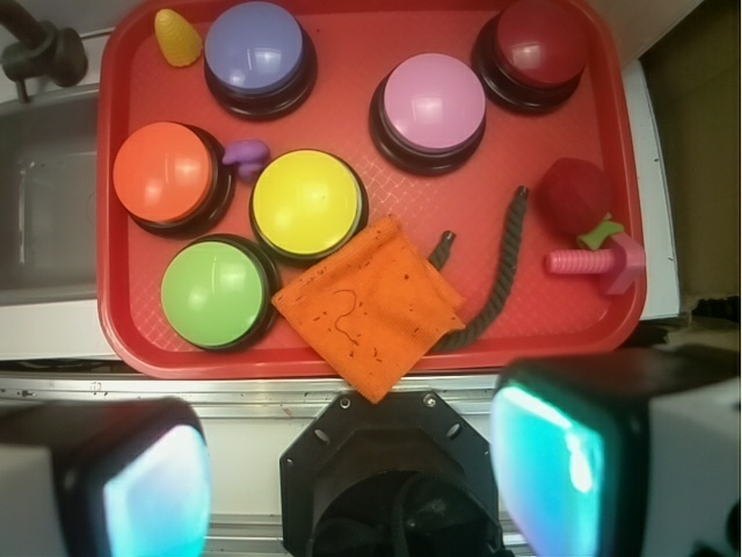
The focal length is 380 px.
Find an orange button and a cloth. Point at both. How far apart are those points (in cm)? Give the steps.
Orange button: at (161, 172), depth ≈ 25.1 cm
Cloth: at (368, 302), depth ≈ 26.9 cm
Gap in the image plane ≈ 16.4 cm
Depth gap = 26.9 - 25.1 = 1.8 cm
Straight-line distance = sqrt(gap in the image plane^2 + depth gap^2) = sqrt(16.4^2 + 1.8^2) = 16.5 cm
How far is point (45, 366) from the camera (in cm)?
29.2
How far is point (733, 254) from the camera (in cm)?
25.6
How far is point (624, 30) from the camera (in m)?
0.270
